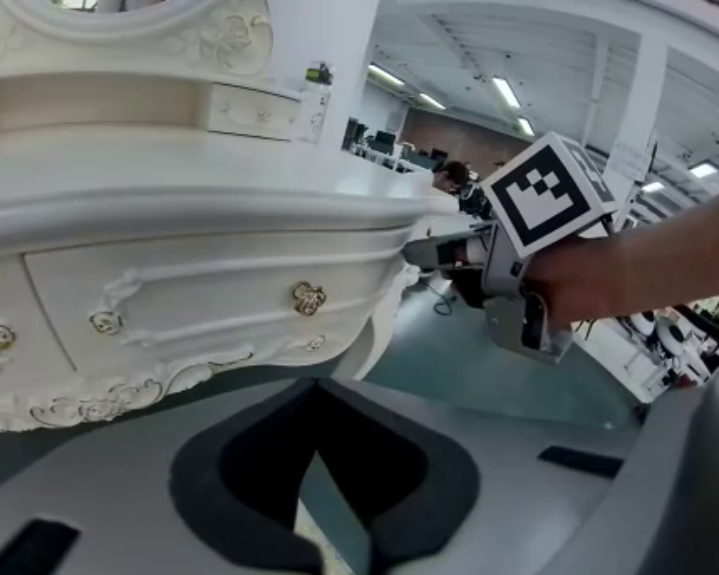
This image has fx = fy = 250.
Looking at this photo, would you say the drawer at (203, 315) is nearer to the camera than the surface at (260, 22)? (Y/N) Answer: Y
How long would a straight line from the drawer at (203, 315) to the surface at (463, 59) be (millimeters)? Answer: 4644
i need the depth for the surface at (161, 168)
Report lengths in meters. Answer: 0.126
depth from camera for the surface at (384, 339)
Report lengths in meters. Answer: 0.528
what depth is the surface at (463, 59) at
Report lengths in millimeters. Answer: 2867
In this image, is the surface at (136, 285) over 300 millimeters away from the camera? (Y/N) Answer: N
